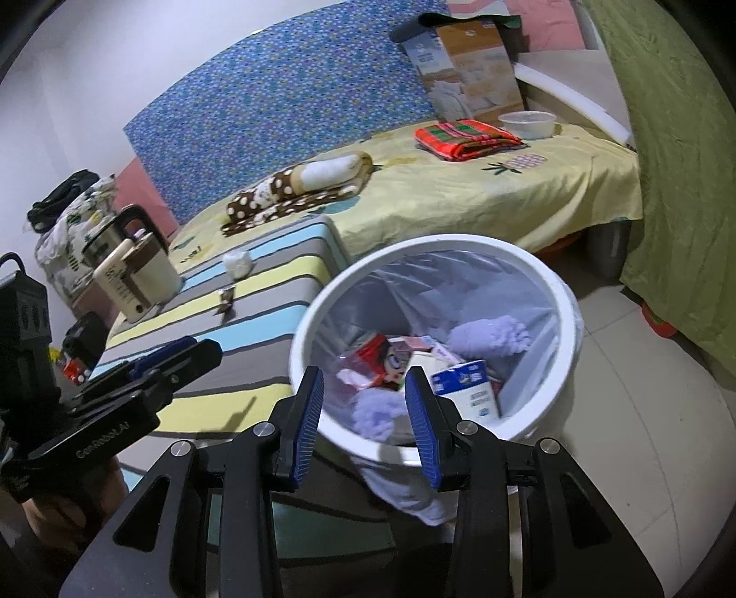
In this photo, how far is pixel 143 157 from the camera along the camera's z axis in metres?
1.154

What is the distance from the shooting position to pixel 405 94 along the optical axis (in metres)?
1.137

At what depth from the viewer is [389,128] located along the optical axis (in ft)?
4.130

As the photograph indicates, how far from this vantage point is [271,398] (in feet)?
0.732

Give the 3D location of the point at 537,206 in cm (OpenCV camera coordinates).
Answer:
(40.0, -22.3, 51.5)

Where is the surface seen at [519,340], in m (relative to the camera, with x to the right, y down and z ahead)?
(0.143, 0.031, 0.223)

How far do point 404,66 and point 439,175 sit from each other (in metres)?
0.955

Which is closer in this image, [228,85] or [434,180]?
[434,180]

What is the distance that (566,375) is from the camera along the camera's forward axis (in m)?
0.140

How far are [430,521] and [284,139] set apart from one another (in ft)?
5.139

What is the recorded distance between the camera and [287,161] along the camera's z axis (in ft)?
4.388

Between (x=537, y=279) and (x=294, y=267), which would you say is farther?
(x=294, y=267)

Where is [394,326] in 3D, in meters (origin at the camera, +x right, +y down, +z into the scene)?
(0.044, 0.026, 0.356)

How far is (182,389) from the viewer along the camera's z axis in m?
0.270

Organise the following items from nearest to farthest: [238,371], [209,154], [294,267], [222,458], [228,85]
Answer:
[222,458]
[238,371]
[294,267]
[228,85]
[209,154]

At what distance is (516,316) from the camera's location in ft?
0.802

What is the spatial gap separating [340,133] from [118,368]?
1.455 meters

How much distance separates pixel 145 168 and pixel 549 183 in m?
1.955

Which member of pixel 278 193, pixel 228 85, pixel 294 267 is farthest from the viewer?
pixel 228 85

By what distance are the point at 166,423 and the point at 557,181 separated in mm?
823

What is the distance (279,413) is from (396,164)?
35.26 inches

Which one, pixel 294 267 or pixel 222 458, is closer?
pixel 222 458

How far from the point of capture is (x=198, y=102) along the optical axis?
1.035m
